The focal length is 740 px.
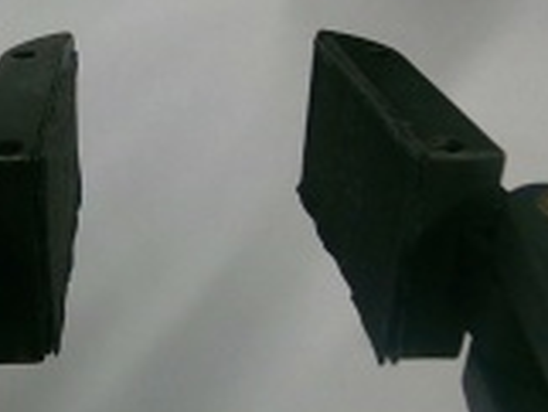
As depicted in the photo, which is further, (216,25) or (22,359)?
(216,25)

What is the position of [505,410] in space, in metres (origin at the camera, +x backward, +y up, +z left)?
(-0.078, -0.019, -0.022)

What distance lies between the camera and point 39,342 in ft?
0.275

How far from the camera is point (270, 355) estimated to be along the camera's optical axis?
0.161 metres

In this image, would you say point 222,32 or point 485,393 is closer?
point 485,393

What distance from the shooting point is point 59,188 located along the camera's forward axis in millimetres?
89

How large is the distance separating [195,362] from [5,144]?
3.44 inches

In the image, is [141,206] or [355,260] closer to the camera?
[355,260]

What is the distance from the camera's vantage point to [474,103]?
21.1 centimetres

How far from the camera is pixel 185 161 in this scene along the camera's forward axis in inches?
6.86

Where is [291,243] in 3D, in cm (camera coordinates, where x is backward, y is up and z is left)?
(-17.4, -0.8, -0.3)

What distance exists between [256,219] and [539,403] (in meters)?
0.106

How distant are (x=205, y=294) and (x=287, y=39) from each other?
0.077 meters

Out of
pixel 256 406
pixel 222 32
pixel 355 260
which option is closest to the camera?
pixel 355 260

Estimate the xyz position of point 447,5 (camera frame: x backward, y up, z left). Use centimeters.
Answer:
(-22.5, 6.0, -5.0)

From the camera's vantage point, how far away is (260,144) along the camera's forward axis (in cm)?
18.3

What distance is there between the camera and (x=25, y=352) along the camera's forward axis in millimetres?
84

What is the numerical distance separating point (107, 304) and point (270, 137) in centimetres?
5.9

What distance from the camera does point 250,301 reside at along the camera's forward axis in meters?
0.165

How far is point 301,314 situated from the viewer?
0.167 metres

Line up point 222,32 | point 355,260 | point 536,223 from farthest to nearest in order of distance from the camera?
point 222,32 → point 355,260 → point 536,223
